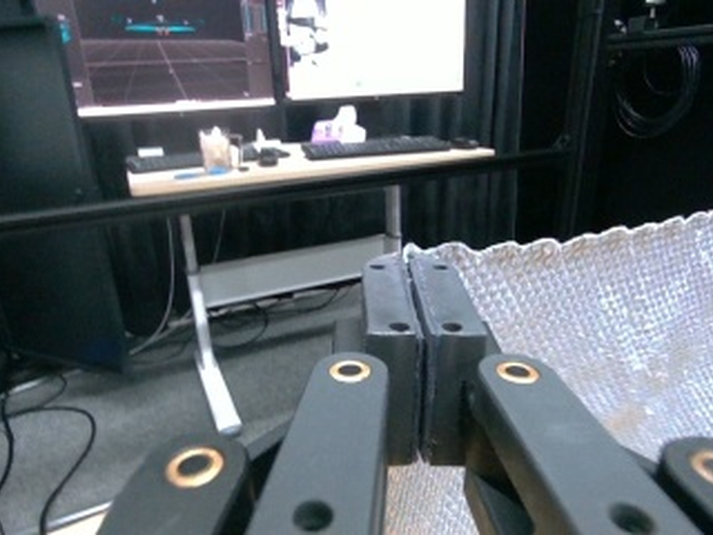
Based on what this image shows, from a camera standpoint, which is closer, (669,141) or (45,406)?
(669,141)

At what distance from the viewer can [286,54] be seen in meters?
1.438

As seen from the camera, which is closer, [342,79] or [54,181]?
[54,181]

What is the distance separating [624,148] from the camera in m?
1.357

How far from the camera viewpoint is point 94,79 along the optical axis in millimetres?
1250

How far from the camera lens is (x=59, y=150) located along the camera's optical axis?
4.062 feet

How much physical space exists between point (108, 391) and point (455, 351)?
1766mm

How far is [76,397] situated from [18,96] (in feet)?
3.018

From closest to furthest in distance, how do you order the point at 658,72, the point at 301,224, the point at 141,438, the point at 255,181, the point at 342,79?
the point at 255,181, the point at 658,72, the point at 141,438, the point at 342,79, the point at 301,224

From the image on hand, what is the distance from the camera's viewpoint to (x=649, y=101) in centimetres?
127.3

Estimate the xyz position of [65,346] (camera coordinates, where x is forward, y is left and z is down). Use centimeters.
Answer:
(150.5, 91.0, 24.8)

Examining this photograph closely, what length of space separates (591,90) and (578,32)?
0.498 feet

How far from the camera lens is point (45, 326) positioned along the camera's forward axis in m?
1.518

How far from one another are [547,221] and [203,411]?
3.919ft

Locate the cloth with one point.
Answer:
[662, 324]

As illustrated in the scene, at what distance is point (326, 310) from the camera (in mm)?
2081

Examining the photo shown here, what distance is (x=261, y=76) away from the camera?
1479mm

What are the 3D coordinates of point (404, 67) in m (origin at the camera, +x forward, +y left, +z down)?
(1.551, -0.154, -0.641)
